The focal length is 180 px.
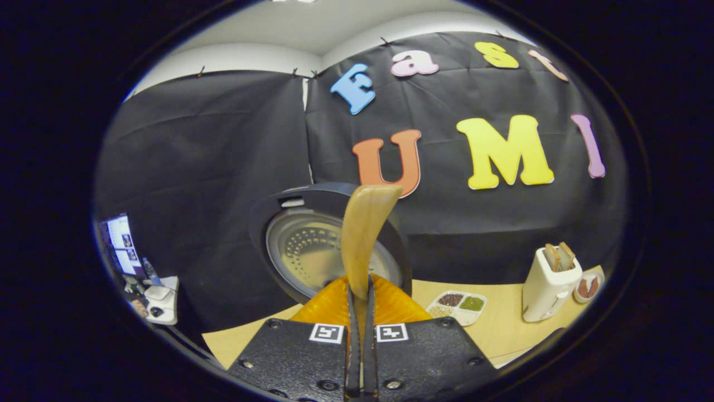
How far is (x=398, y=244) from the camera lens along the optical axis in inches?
5.23

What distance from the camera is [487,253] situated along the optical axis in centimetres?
48.3

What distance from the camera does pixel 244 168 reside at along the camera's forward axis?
0.649m

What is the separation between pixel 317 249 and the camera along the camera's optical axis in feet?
0.580

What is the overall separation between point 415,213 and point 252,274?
752 millimetres

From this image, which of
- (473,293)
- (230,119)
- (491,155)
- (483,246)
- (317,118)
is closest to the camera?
(473,293)

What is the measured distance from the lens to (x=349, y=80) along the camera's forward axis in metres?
0.683

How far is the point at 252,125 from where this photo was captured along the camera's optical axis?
0.660m

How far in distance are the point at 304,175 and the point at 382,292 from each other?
2.566 ft

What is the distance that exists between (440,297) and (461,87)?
853 millimetres

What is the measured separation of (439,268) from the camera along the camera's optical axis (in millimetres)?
592

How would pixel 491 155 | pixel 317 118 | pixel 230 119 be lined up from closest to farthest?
pixel 491 155
pixel 230 119
pixel 317 118

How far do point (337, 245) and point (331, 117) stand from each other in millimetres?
808

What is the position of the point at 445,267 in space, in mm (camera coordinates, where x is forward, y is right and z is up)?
(580, 342, -271)

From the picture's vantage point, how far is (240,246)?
2.061 ft

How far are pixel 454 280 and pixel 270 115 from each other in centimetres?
117.8

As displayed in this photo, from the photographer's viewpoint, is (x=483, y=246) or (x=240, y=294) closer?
(x=483, y=246)

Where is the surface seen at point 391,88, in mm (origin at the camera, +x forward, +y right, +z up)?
(596, 152, 565)

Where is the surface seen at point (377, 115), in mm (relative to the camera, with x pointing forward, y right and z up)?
(654, 92, 425)

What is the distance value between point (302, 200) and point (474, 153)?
23.72 inches

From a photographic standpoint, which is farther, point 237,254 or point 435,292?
point 237,254

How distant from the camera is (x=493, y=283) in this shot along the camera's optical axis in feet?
1.539

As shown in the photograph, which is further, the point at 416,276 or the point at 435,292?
the point at 416,276
